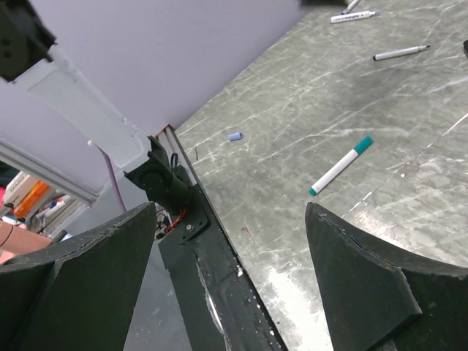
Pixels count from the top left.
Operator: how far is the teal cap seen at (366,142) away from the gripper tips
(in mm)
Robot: 352
